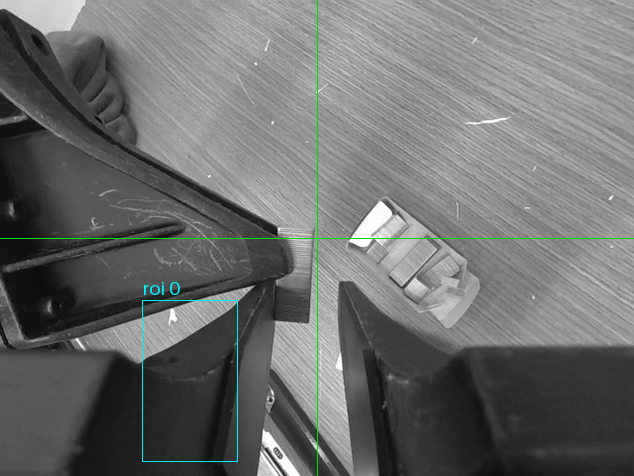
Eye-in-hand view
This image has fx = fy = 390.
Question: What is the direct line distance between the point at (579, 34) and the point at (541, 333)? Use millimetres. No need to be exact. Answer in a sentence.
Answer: I get 180 millimeters.

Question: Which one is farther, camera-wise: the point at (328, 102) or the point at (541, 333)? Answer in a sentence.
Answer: The point at (328, 102) is farther.

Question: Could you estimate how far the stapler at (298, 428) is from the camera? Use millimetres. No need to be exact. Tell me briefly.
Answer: Depth: 280 millimeters.

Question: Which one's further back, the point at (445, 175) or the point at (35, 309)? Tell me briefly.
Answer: The point at (445, 175), I'd say.

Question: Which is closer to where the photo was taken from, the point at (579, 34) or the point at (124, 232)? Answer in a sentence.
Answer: The point at (124, 232) sits closer.

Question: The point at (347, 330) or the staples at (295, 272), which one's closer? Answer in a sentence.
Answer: The nearer one is the point at (347, 330).

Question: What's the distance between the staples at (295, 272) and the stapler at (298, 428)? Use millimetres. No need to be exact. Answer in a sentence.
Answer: It comes to 190 millimeters.

